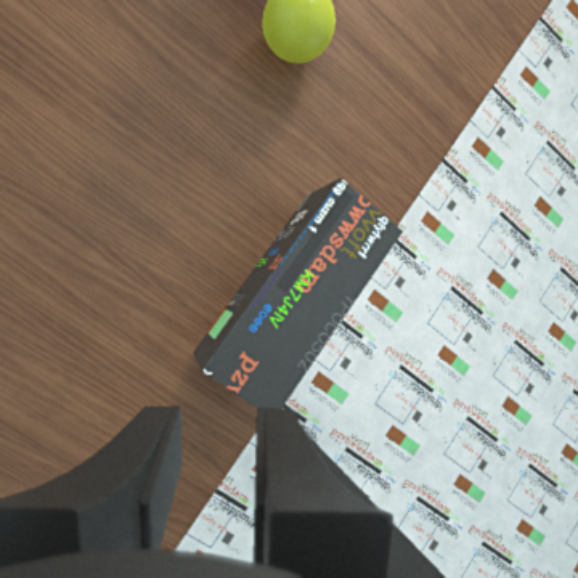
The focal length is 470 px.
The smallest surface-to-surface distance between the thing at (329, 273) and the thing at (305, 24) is 7.7 cm.
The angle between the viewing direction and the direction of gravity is 16 degrees.
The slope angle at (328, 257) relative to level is 0 degrees.
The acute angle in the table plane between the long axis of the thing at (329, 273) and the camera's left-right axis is 53 degrees.
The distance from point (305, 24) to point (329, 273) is 13.9 cm.
